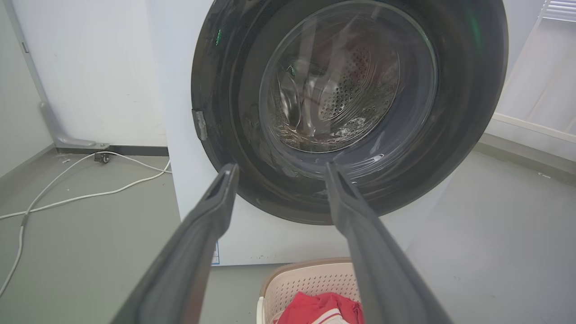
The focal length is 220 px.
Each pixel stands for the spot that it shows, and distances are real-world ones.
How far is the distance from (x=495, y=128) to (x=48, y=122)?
2.53 meters

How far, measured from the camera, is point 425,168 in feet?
1.41

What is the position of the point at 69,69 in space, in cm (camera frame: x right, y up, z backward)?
(-86.0, 34.2, -83.3)

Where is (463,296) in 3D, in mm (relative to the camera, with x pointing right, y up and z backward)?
(499, -400, -596)

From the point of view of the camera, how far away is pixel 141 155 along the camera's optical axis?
1.07 meters

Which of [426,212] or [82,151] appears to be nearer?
[426,212]

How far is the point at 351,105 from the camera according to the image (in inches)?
17.19

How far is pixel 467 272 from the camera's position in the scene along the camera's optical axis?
26.10 inches

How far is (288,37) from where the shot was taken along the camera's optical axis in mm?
320

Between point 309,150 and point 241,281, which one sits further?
point 241,281

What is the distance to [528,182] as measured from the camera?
1175mm

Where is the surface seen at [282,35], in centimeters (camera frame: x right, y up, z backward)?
(-0.6, 17.0, -31.1)

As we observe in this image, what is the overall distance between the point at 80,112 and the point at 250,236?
98.9 centimetres

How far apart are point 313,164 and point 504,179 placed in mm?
1366

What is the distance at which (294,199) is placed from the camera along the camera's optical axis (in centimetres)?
44.1

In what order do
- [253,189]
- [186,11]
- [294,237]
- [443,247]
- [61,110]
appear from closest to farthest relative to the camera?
[186,11], [253,189], [294,237], [443,247], [61,110]

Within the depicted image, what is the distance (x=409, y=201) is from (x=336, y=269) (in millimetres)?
224

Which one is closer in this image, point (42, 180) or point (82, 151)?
point (42, 180)

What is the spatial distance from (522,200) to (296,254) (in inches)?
47.15

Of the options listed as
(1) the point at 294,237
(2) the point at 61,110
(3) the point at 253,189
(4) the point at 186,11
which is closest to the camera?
(4) the point at 186,11

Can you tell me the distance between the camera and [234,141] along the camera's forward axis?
1.190ft

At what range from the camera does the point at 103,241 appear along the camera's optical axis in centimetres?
64.8

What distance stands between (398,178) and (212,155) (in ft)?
1.18
